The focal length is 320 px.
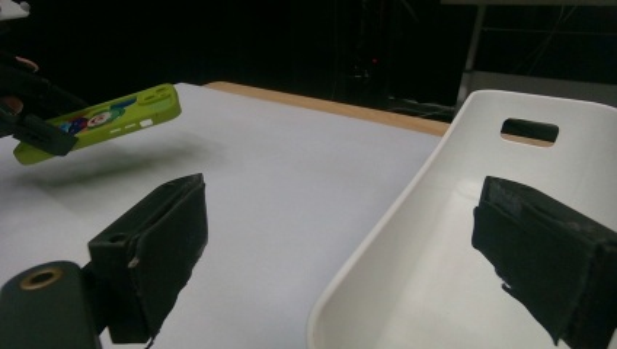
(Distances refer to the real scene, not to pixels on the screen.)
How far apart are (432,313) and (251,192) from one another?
193mm

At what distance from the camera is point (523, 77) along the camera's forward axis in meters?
1.42

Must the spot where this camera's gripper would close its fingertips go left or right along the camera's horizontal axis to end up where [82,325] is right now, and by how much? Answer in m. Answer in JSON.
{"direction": "left", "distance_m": 0.043}

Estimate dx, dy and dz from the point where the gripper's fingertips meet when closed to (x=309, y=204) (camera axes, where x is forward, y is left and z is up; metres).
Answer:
(0.185, 0.008, -0.022)

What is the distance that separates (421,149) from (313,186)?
15.1cm

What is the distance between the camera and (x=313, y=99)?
0.60 meters

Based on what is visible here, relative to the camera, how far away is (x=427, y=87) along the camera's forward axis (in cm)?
210.3

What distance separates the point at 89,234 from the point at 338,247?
214 mm

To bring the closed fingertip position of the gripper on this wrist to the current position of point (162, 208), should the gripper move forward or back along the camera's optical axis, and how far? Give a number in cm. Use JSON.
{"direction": "back", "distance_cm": 4.0}

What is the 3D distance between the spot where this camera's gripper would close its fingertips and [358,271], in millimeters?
32

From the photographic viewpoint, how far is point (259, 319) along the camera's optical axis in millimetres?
199

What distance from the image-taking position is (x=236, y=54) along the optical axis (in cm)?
154.8

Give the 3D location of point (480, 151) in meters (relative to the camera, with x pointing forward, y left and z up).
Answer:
(0.292, -0.160, 0.020)

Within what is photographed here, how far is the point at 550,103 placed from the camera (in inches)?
9.94

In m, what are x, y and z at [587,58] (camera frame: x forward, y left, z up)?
(1.459, -1.296, 0.533)

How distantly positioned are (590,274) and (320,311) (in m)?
0.07

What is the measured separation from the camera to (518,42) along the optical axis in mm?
1552

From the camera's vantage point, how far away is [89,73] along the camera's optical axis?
1.06 meters

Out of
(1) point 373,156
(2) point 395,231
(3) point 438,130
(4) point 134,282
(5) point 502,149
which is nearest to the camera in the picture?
(4) point 134,282

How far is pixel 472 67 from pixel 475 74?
0.05 m

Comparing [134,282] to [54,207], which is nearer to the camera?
[134,282]

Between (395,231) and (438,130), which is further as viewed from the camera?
(438,130)

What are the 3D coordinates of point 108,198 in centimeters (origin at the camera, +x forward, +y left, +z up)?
(31.6, 20.0, -2.5)

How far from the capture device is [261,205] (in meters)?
0.30

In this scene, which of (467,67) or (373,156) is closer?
(373,156)

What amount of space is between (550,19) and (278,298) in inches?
73.17

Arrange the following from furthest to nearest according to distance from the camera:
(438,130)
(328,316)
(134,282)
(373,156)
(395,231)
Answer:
(438,130)
(373,156)
(395,231)
(328,316)
(134,282)
